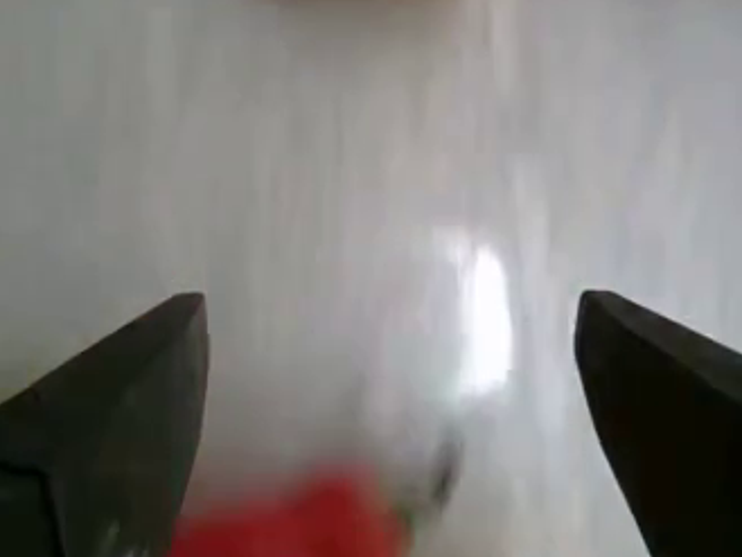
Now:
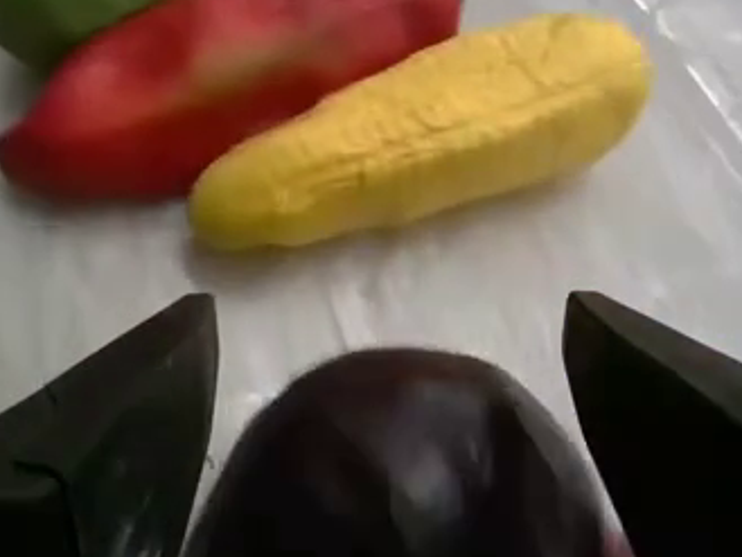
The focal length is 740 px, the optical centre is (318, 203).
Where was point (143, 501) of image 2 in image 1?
on the gripper
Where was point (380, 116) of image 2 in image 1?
out of view
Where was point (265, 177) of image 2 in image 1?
out of view
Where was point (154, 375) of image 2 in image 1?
on the gripper
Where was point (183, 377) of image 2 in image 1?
on the gripper
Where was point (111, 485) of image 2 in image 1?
on the gripper
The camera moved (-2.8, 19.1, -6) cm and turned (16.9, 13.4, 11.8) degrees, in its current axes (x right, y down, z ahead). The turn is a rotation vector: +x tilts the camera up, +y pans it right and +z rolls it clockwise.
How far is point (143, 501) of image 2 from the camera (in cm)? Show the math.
Match in image 1: it moves with the camera, so can't triangulate
Estimated depth ≈ 7.6 cm
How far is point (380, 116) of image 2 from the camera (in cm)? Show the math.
Match in image 1: out of view, so can't triangulate
Estimated depth ≈ 18.1 cm
